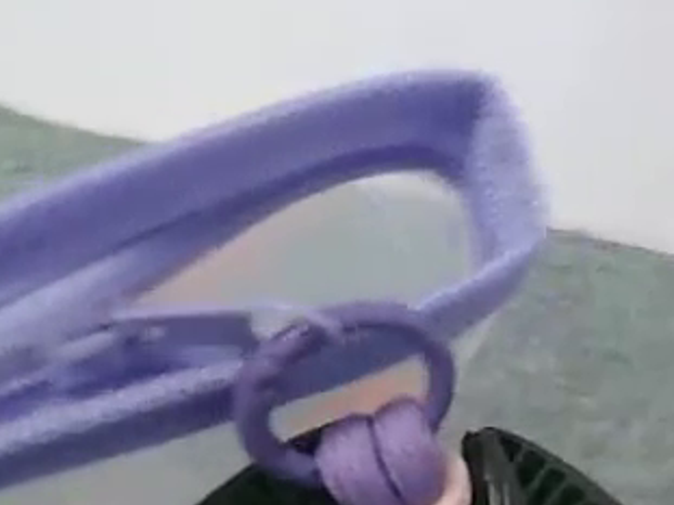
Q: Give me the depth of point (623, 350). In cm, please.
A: 41.1
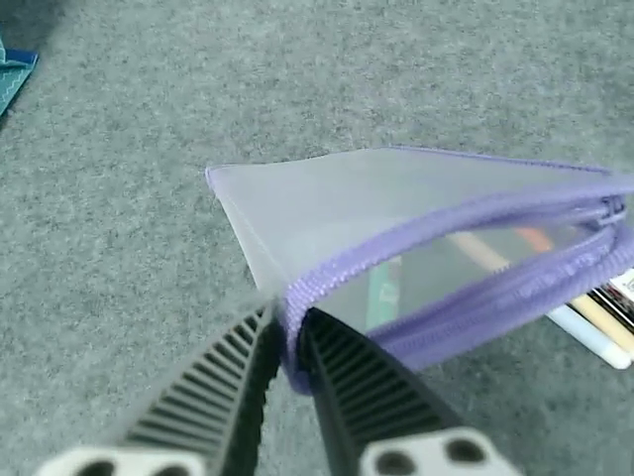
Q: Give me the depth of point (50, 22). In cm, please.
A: 40.3
